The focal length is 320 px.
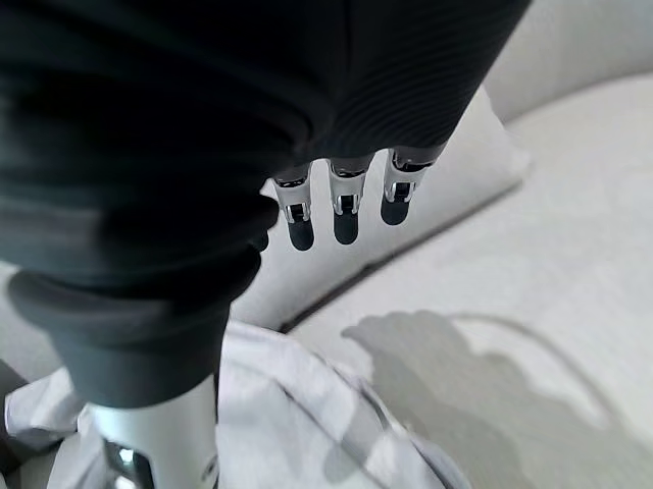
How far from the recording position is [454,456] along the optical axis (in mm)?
171

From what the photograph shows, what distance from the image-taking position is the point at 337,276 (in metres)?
0.33

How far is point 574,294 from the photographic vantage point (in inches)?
8.08

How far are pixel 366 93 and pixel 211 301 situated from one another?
52 millimetres

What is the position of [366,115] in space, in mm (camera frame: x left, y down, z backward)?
(-13, -33, -74)

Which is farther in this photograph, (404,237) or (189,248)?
(404,237)

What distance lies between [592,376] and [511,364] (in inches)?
1.49

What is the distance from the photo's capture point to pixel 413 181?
0.14 meters

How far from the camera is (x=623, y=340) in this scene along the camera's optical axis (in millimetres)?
180

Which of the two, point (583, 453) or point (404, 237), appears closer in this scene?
point (583, 453)

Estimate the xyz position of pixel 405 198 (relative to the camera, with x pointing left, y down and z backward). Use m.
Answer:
(-0.046, -0.030, -0.156)

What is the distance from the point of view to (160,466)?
69 mm

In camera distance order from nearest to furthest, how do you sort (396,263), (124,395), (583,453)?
(124,395)
(583,453)
(396,263)

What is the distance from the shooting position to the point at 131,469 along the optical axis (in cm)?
6.8

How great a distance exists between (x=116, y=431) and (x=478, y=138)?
0.36 m

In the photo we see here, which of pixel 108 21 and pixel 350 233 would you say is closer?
pixel 108 21

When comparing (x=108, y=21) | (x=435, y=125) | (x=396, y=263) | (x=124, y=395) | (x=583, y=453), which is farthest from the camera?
(x=396, y=263)

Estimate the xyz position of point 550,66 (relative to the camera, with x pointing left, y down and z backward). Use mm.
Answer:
(-316, -256, -424)

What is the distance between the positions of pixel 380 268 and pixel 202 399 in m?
0.27

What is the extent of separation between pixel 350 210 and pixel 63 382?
0.31 m

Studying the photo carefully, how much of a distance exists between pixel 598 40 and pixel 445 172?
1.033 feet

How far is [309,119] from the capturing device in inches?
2.46

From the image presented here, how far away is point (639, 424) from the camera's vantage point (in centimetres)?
15.5
